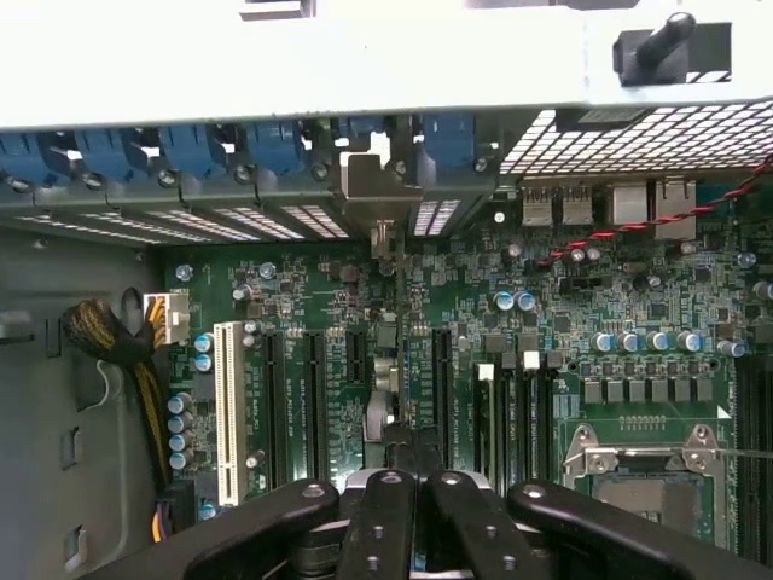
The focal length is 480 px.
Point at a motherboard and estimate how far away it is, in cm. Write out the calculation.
Position in the image: (577, 369)
Opposite edges: (185, 345), (746, 379)
Size in pixels = √((746 - 185)² + (379 - 345)²) = 562 px
True size ≈ 27.2 cm
Depth = focal length · true size / size in pixels = 480 · 27.2 / 562 = 23.2 cm
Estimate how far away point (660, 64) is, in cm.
7.9
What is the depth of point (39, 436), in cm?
16.3
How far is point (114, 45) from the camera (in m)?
0.081
